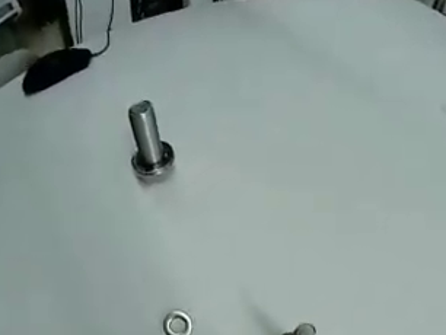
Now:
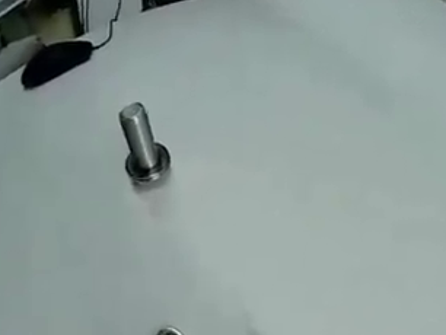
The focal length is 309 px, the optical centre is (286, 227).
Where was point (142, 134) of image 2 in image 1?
[148, 131]
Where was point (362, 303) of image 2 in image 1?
[361, 285]
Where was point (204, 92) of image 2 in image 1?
[203, 95]
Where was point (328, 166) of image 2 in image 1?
[323, 161]
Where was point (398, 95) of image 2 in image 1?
[387, 95]
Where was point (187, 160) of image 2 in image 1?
[190, 159]
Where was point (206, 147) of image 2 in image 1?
[207, 145]
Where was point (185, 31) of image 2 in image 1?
[181, 39]
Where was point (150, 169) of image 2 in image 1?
[155, 164]
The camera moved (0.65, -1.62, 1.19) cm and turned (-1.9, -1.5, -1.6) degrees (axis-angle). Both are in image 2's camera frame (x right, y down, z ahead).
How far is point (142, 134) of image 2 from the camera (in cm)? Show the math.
Same point in image 1: (148, 131)
Lens distortion: too large to triangulate
Depth by eye: about 18.5 cm
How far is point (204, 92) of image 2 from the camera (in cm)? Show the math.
Same point in image 1: (203, 95)
Lens distortion: too large to triangulate
Depth by eye: about 28.6 cm
